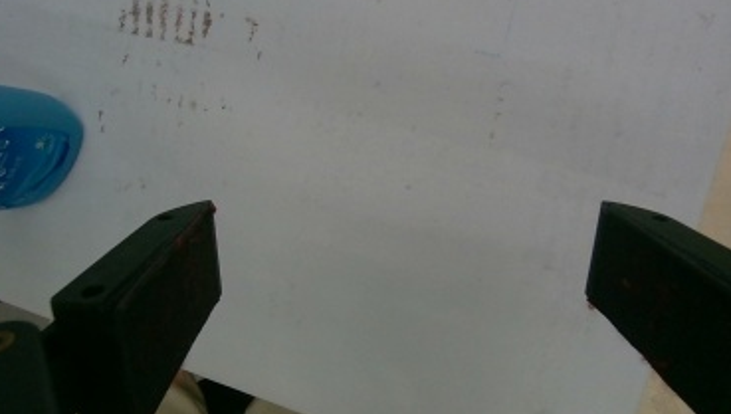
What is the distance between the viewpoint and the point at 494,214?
263mm

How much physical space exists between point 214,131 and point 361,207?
0.12 metres

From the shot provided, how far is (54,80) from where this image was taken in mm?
323

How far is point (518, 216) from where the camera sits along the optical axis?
26.0cm

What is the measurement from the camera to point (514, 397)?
0.27m

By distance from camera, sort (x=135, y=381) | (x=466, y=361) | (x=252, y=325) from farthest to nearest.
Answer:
(x=252, y=325) → (x=466, y=361) → (x=135, y=381)

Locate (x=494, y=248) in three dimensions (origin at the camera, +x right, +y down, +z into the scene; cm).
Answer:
(7.9, 2.5, 26.4)

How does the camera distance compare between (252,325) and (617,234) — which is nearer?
(617,234)

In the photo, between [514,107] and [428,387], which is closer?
[514,107]

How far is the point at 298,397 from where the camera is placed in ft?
0.99

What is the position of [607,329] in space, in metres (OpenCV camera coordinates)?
(0.141, 0.072, 0.253)

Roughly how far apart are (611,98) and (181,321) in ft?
0.83

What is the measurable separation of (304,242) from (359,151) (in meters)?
0.07

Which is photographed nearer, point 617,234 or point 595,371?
point 617,234

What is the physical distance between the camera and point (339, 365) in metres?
0.29

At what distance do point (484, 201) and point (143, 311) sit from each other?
225 mm

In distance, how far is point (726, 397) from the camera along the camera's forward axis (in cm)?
6.5

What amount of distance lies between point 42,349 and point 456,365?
0.828ft

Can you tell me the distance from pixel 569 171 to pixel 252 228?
0.676 feet

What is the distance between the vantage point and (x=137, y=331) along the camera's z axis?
6.5cm

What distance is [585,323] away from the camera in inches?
10.07

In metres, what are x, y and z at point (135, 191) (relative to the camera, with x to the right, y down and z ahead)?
(-0.170, -0.012, 0.316)

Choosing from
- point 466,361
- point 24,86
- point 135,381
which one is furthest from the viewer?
point 24,86
